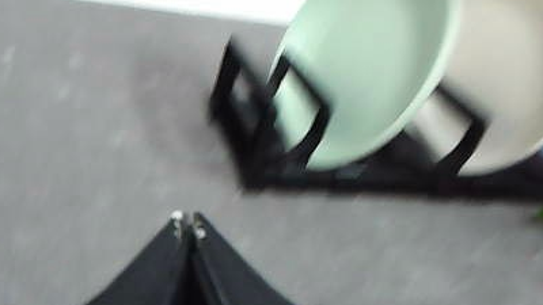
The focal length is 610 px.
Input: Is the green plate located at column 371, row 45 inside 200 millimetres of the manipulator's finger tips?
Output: nope
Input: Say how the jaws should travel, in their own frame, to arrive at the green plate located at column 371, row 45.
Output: right: 158 millimetres, then down: 62 millimetres, then forward: 402 millimetres
